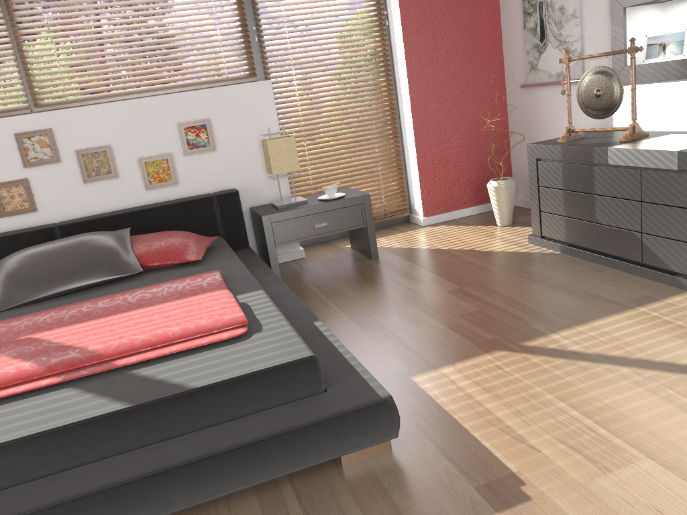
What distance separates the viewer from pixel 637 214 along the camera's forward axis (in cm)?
281

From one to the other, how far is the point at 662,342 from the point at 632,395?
41 centimetres

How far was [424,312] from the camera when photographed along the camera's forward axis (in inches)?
111

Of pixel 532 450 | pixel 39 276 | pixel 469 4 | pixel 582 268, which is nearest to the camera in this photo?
pixel 532 450

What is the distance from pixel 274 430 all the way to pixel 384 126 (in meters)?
3.18

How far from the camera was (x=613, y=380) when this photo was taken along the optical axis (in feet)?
6.53

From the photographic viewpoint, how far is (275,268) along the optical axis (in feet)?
11.9

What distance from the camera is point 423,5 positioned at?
4.16 m

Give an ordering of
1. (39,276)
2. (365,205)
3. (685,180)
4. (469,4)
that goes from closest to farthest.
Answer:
(685,180) < (39,276) < (365,205) < (469,4)

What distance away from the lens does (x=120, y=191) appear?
3.67 metres

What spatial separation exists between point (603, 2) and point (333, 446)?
10.1 feet

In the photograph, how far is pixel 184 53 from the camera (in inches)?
153

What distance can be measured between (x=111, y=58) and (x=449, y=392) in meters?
3.02

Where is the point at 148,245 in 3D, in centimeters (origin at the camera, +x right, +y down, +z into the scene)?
(-104, -7, 316)

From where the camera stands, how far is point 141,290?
2.61m

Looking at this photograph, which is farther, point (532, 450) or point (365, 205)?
point (365, 205)

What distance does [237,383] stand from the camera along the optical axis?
1726mm

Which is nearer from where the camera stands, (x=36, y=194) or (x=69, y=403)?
(x=69, y=403)

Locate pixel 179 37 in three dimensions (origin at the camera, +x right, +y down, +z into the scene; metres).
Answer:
(-1.06, -1.43, 3.86)

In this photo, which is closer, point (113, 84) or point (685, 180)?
point (685, 180)

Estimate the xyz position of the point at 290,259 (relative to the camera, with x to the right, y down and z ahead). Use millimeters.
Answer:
(-367, 12, 4093)

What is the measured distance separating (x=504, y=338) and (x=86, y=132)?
2.68 meters

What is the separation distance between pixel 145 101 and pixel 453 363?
2493 mm
